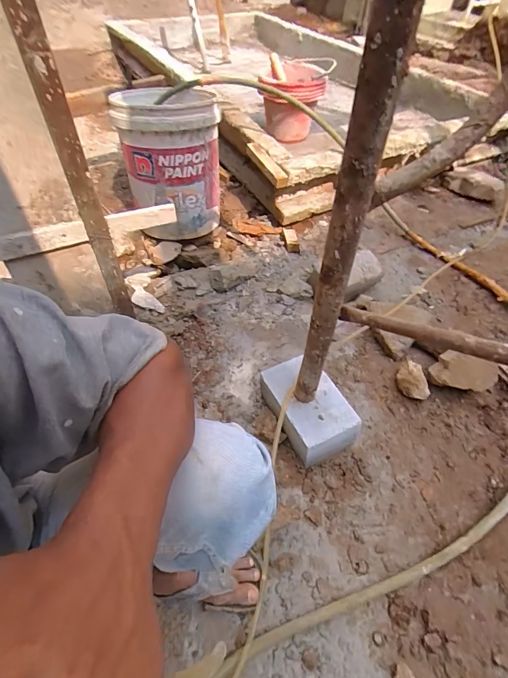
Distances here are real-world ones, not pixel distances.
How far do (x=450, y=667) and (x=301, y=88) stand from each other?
5.791 ft

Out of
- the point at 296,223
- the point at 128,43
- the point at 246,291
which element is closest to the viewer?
the point at 246,291

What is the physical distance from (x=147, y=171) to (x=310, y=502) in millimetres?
903

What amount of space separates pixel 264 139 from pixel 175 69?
843 mm

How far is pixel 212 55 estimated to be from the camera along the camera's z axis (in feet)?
7.055

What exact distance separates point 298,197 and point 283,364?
679mm

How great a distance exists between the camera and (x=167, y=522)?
319 millimetres

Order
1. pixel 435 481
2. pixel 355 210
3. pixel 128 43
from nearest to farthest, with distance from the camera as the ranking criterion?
pixel 355 210
pixel 435 481
pixel 128 43

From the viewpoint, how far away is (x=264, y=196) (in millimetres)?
1293

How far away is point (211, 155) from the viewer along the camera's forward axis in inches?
40.25

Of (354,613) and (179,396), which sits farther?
(354,613)

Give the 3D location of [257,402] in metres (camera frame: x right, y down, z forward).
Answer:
(0.007, 0.150, 0.859)

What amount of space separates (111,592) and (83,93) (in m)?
1.440

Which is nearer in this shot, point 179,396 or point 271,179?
point 179,396

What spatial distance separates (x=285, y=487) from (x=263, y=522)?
0.402 metres

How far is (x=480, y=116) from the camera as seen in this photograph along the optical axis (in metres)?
0.412

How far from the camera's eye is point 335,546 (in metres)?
0.668

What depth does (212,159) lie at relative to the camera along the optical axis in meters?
1.032

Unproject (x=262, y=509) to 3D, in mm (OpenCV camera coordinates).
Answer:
(8, 164, 352)

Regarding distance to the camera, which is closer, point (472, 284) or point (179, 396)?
point (179, 396)

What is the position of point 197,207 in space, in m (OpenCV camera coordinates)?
(-0.167, -0.388, 1.079)

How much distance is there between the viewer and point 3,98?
49.6 centimetres

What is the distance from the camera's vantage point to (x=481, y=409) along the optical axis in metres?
0.793
